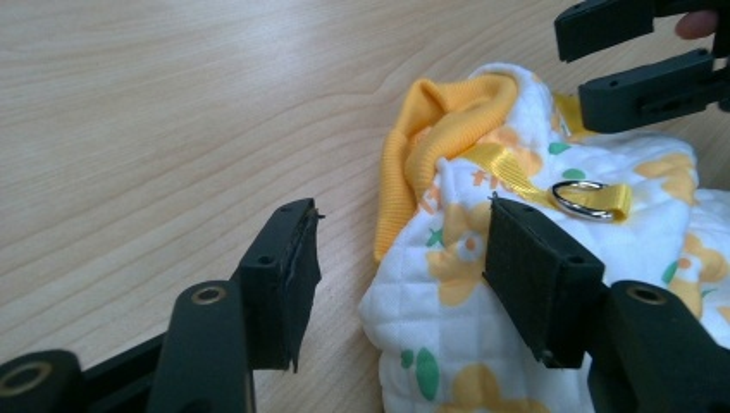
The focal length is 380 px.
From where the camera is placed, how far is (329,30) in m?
0.229

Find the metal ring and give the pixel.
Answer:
(579,200)

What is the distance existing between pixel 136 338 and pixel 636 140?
0.637 feet

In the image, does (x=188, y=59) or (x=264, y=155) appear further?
(x=188, y=59)

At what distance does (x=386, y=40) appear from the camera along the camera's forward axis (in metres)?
0.235

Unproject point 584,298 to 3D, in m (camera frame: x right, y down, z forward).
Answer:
(0.038, 0.016, 0.064)

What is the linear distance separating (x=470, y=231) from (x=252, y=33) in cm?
18.1

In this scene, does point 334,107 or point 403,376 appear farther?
point 334,107

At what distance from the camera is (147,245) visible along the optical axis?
0.143 m

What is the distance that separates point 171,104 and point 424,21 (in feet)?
0.563

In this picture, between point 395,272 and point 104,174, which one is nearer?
point 395,272

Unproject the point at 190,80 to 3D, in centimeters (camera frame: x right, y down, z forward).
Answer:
(-8.9, -6.4, 18.8)

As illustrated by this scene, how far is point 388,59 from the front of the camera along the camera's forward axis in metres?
0.225

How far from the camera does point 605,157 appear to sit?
0.422 ft

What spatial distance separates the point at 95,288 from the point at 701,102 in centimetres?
22.7

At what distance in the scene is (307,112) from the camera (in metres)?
0.192

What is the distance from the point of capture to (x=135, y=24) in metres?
0.201

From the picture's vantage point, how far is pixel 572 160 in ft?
0.432
